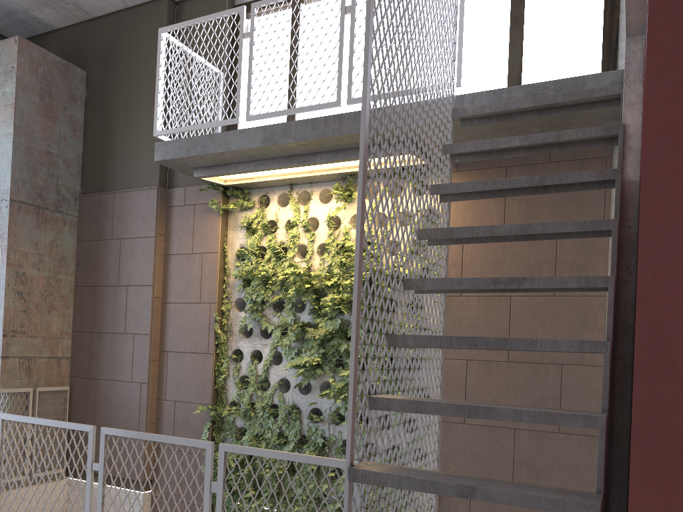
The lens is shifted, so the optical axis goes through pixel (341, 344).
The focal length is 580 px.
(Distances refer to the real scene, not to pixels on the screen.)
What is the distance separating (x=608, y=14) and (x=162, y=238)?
443 centimetres

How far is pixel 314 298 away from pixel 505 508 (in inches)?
93.8

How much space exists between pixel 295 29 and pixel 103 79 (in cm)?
233

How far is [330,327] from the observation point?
5251 millimetres

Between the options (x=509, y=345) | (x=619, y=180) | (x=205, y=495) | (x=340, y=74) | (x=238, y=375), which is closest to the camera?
(x=509, y=345)

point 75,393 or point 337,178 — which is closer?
point 337,178

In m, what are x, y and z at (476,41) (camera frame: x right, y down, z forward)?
(1.12, -2.51, 4.85)

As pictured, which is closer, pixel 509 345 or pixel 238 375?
pixel 509 345

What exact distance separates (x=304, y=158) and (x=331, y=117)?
19.4 inches

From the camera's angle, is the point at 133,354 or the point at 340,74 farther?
the point at 133,354

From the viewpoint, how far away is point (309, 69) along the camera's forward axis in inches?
219

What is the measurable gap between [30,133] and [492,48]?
15.0 feet

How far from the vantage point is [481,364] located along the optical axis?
14.9ft

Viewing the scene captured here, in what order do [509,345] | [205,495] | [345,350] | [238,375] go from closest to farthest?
[509,345]
[205,495]
[345,350]
[238,375]

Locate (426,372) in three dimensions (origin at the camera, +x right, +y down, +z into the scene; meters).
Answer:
(0.50, 0.17, 3.43)

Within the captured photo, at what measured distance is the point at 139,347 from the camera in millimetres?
6042

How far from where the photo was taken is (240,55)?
183 inches

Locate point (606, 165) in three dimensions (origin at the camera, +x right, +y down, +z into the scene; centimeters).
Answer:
(191, -129, 420)

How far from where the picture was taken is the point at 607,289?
2.73 meters

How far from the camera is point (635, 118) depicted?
306 cm

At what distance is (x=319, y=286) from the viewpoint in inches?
209

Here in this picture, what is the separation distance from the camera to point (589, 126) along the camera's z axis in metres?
3.87

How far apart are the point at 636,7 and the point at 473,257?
2.05m
